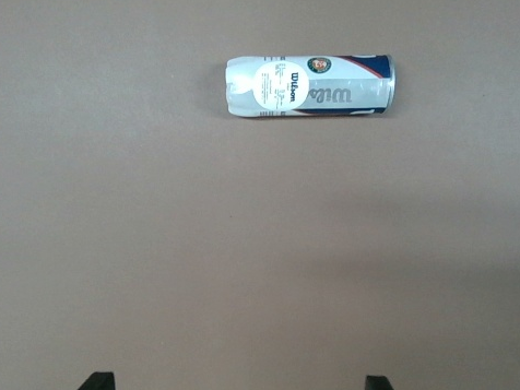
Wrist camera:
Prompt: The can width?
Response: Probably around 74 mm.

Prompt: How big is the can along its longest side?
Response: Looks like 212 mm.

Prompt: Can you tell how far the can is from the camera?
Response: Its depth is about 532 mm.

